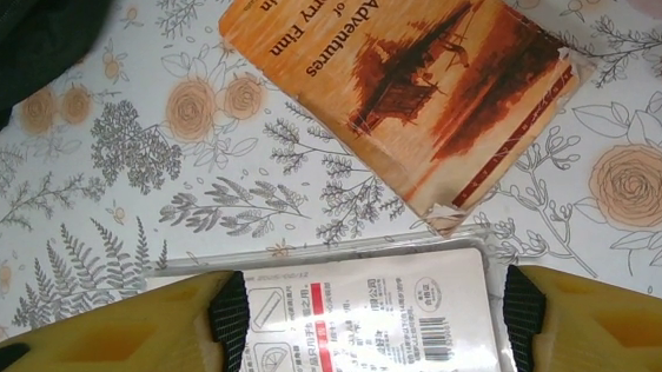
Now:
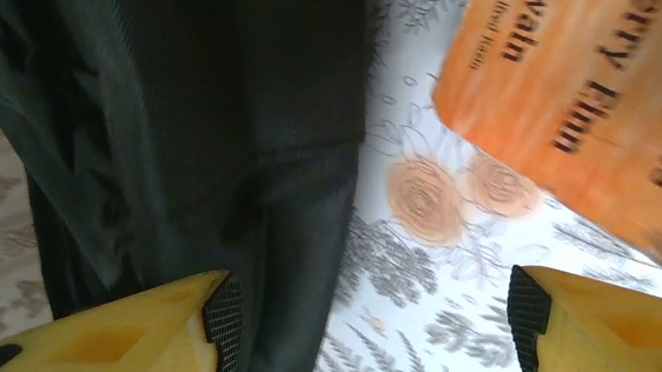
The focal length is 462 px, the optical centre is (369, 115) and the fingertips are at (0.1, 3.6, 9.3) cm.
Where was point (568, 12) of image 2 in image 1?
out of view
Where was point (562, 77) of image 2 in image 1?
[284, 21]
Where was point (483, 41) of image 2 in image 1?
out of view
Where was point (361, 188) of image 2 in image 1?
[147, 100]
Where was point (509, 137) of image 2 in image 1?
[251, 45]
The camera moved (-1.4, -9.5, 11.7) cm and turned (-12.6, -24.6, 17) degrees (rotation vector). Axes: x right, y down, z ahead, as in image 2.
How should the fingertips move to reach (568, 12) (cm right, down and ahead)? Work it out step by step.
Match in image 1: out of view, so can't triangulate
Depth by eye ≈ 11.7 cm
Right of the camera = (x - centre x) × depth / focal length = (568 - 369) × 11.7 / 462 = 5.0 cm
Down from the camera = (y - centre y) × depth / focal length = (12 - 115) × 11.7 / 462 = -2.6 cm
From the fingertips = (right, down, depth) - fingertips = (5.0, -2.6, 11.7) - (0.1, 3.6, 9.3) = (4.9, -6.2, 2.4) cm
Between the fingers? no
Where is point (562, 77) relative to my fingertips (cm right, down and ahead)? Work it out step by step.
Match in image 1: (284, 21)
Lens distortion: small
Corrected for the turn = (284, 21) rotated by (12.6, 24.6, -17) degrees = (442, -90)
Shift in y = -90 - 77 = -167 px
Pixels from centre = -90 - 115 = -205 px
Depth = (focal length × move down - pixels from centre × move ahead) / shift = (462 × (-9.5) - (-205) × 11.7) / (-167) = (-4389 - (-2398.5)) / (-167) = -1990.5 / (-167) = 11.9 cm
Right of the camera = (x - centre x) × depth / focal length = (562 - 369) × 11.9 / 462 = 5.0 cm
Down from the camera = (y - centre y) × depth / focal length = (77 - 115) × 11.9 / 462 = -1.0 cm
From the fingertips = (right, down, depth) - fingertips = (5.0, -1.0, 11.9) - (0.1, 3.6, 9.3) = (4.9, -4.6, 2.6) cm
Between the fingers? no
